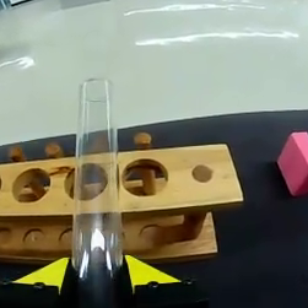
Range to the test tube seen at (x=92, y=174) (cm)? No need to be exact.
11
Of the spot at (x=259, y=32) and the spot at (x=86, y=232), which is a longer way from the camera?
spot at (x=259, y=32)
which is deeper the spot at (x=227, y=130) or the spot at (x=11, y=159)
spot at (x=227, y=130)
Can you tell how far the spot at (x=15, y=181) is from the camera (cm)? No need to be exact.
12
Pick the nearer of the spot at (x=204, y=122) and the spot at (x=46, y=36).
spot at (x=204, y=122)
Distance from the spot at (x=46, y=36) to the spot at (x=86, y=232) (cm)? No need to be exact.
299
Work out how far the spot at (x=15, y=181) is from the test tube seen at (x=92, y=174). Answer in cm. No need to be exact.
5
